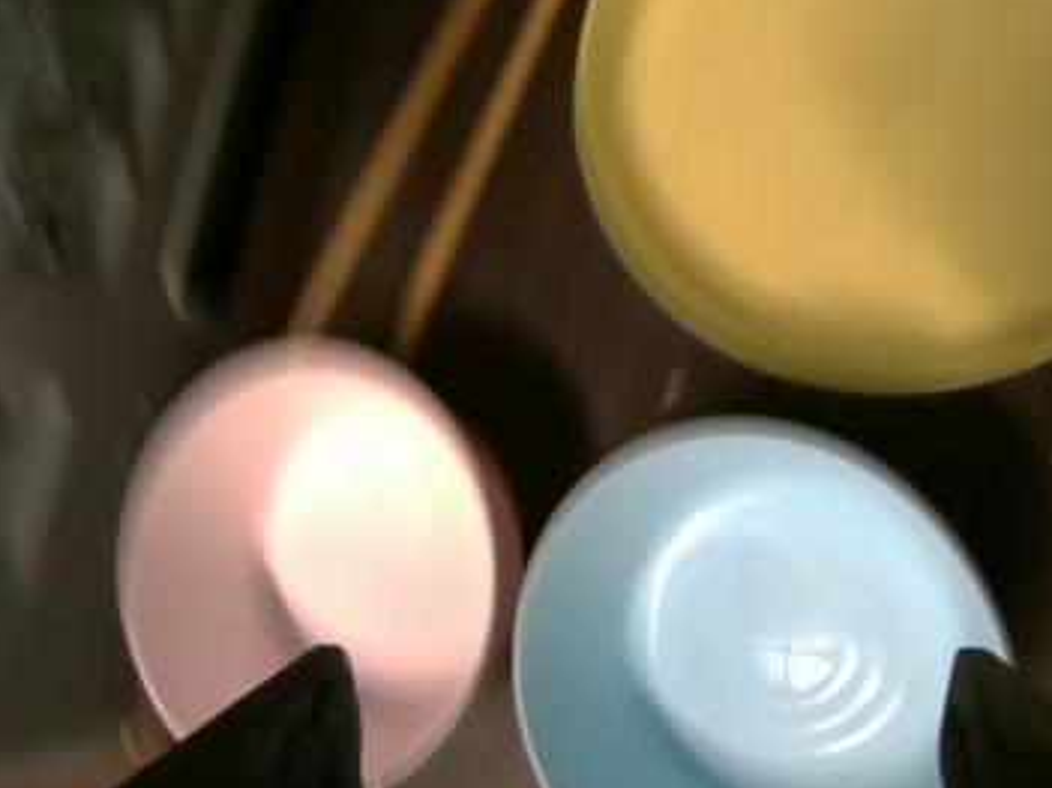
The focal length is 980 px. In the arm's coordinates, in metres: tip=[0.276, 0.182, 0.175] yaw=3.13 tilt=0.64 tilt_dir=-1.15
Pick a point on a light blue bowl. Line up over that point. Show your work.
Light blue bowl: at (756, 603)
Going straight down, the gripper lands at: (836, 598)
Offset right in the image ≈ -0.022 m
Offset up in the image ≈ -0.002 m
Image right, in the arm's axes = (cos(yaw), sin(yaw)) = (cos(3.13), sin(3.13)) = (-1.000, 0.012)
Image up, in the arm's axes = (-sin(yaw), cos(yaw)) = (-0.012, -1.000)
Move = offset right · image right + offset up · image up = -0.022 · (-1.000, 0.012) + (-0.002) · (-0.012, -1.000) = (0.022, 0.002) m
Target = tip + move = (0.276, 0.182) + (0.022, 0.002) = (0.298, 0.184) m
Length of the move = √(0.022² + 0.002²) = 0.022 m
Lined up before moving (within 0.02 m)? 0.022 ≥ 0.02, so no
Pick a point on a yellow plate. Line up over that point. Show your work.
Yellow plate: at (942, 70)
Going straight down, the gripper lands at: (836, 598)
Offset right in the image ≈ 0.033 m
Offset up in the image ≈ 0.149 m
Image right, in the arm's axes = (cos(yaw), sin(yaw)) = (cos(3.13), sin(3.13)) = (-1.000, 0.012)
Image up, in the arm's axes = (-sin(yaw), cos(yaw)) = (-0.012, -1.000)
Move = offset right · image right + offset up · image up = 0.033 · (-1.000, 0.012) + 0.149 · (-0.012, -1.000) = (-0.035, -0.149) m
Target = tip + move = (0.276, 0.182) + (-0.035, -0.149) = (0.241, 0.033) m
Length of the move = √((-0.035)² + (-0.149)²) = 0.153 m
Lined up before moving (within 0.02 m)? 0.153 ≥ 0.02, so no
